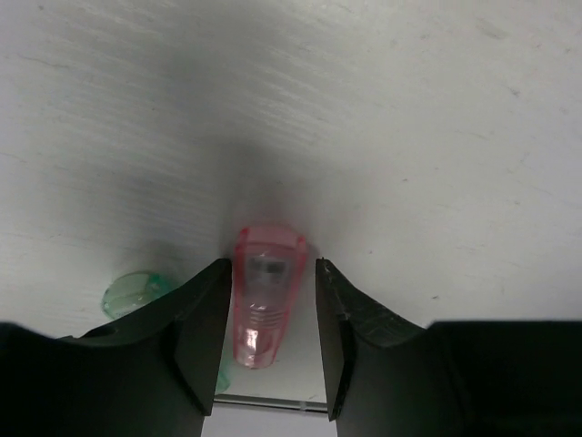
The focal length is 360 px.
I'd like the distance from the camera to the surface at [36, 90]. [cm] That's 10.3 centimeters.
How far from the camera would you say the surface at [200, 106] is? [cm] About 11.2 centimeters.
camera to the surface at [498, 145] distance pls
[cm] It's 13.4 centimeters away.
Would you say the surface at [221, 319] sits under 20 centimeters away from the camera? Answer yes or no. yes
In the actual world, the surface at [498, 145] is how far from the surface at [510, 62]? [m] That's roughly 0.030 meters.
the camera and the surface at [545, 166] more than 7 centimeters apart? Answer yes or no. yes
